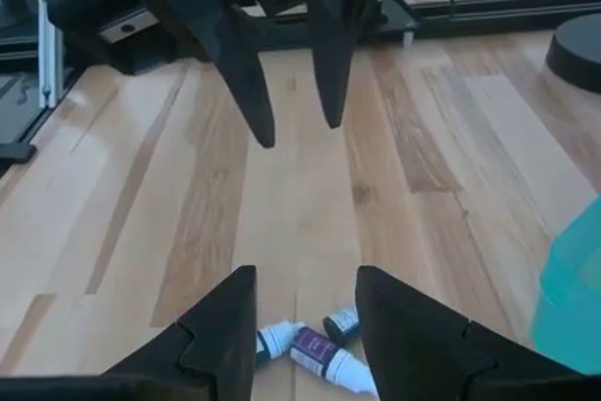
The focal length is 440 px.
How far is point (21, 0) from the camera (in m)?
1.735
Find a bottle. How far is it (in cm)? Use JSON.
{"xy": [316, 352], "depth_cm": 23.0}
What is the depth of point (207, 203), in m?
0.353
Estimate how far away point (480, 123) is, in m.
0.399
